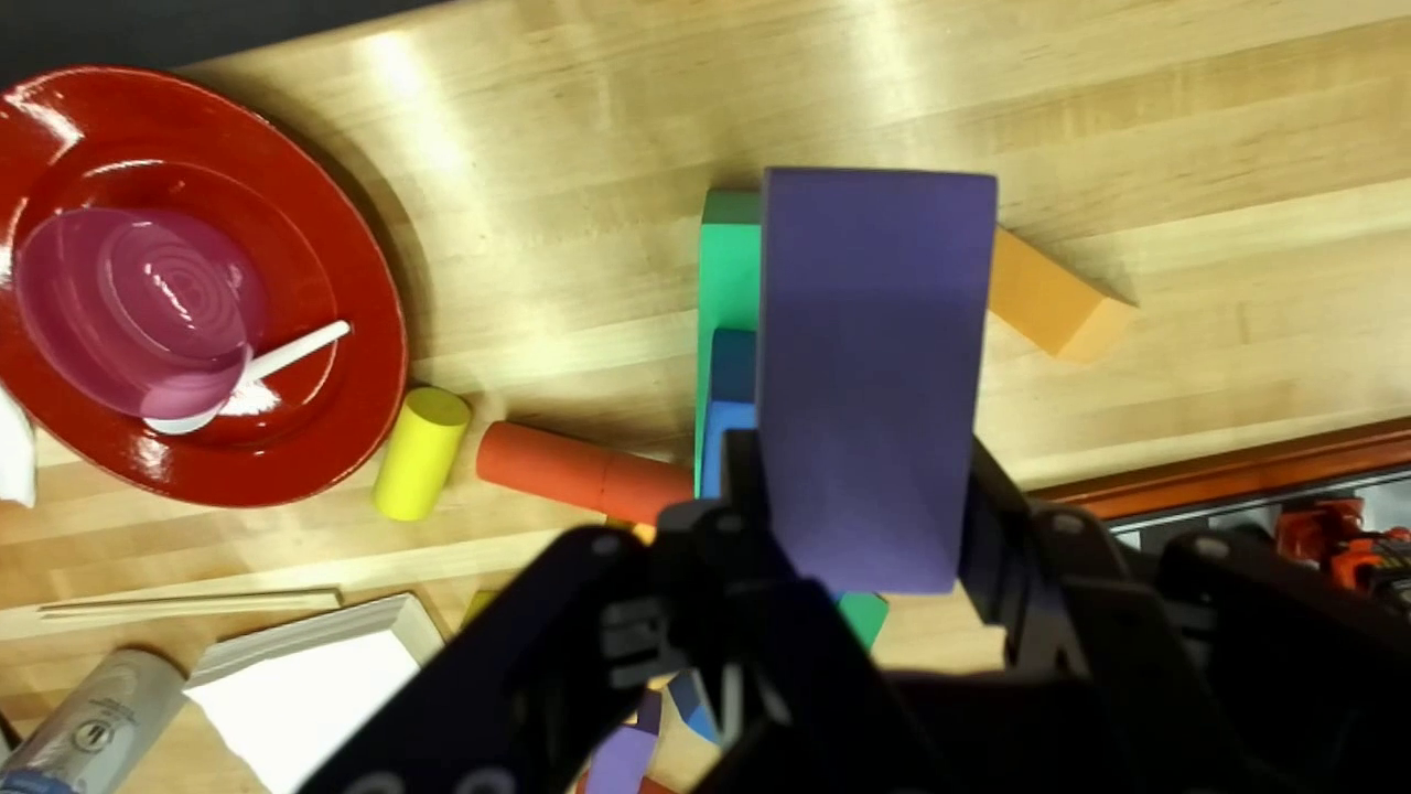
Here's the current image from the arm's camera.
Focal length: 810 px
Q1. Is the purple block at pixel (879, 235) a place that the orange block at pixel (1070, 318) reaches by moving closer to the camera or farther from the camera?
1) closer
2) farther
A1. 1

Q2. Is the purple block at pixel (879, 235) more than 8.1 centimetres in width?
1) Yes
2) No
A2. 2

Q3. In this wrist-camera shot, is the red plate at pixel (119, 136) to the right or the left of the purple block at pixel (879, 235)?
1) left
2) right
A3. 1

